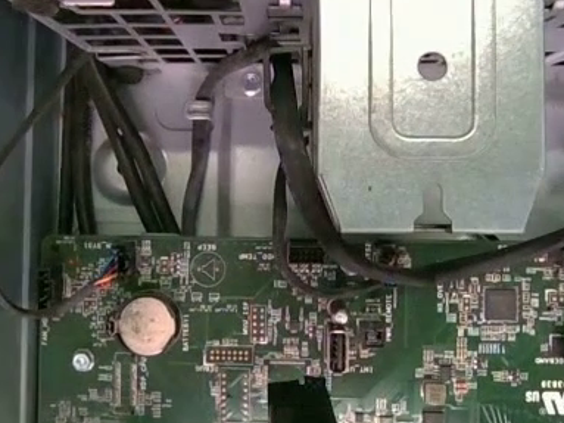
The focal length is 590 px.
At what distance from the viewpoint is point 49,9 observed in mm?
138

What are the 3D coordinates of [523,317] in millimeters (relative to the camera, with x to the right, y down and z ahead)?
(84, 37, 209)

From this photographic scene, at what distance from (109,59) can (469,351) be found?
0.163 meters

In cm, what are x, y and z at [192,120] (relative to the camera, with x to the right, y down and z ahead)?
(-3.4, -3.5, 22.2)

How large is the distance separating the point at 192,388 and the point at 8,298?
0.228ft

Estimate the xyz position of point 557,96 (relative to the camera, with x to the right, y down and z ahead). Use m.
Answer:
(0.103, -0.043, 0.218)

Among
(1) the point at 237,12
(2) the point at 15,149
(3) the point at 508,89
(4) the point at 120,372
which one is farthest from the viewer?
(4) the point at 120,372

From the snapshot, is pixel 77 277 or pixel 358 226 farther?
pixel 77 277

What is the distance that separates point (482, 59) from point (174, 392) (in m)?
0.152

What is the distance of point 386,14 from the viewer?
0.124 metres

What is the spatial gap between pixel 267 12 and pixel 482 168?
0.064m

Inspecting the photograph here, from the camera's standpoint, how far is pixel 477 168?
0.125m

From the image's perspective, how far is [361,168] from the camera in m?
0.125

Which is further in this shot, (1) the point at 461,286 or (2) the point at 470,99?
(1) the point at 461,286

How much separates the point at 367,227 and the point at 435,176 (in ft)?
0.059

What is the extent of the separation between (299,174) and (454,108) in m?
0.037

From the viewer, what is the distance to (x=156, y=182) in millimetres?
216

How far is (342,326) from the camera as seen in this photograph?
20.2cm

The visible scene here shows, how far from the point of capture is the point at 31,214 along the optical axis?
0.667 feet

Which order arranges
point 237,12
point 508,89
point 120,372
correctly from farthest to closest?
point 120,372
point 237,12
point 508,89

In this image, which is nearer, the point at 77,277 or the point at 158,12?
the point at 158,12

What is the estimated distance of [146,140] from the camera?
222 millimetres

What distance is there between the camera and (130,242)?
0.208 m
